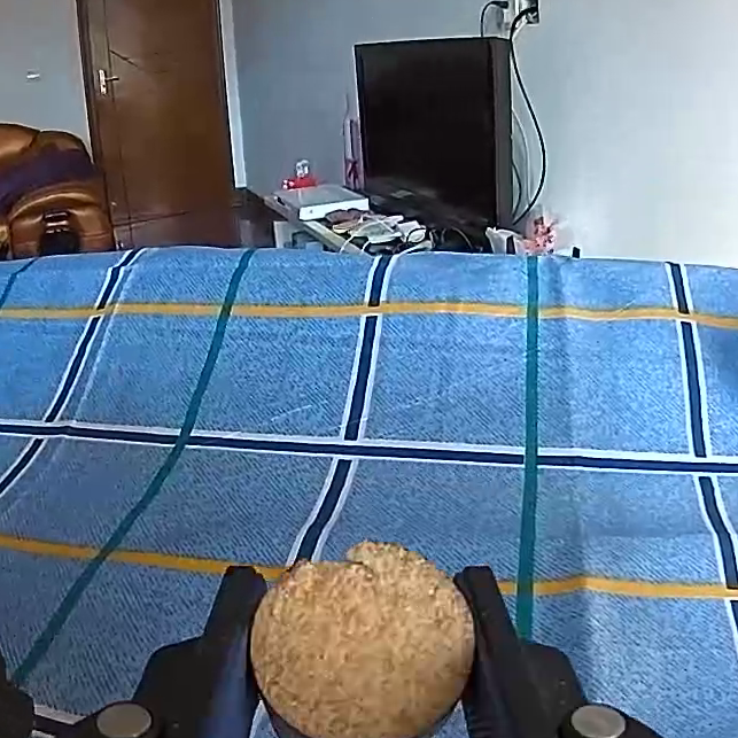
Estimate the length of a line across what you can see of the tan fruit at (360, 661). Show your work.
Physical span ≈ 3.3 cm
Edge pixels: (259, 695), (474, 624)
Span in pixels = √((474 − 259)² + (695 − 624)²) = 226 px
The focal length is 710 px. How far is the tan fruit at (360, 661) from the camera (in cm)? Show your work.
Depth = focal length × physical span / span in pixels = 710 × 3.3 / 226 = 10.4 cm
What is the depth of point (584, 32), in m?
1.314
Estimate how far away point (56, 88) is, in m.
3.678
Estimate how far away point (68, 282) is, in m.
0.397
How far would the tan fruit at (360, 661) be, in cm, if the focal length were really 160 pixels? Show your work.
Depth = focal length × physical span / span in pixels = 160 × 3.3 / 226 = 2.3 cm
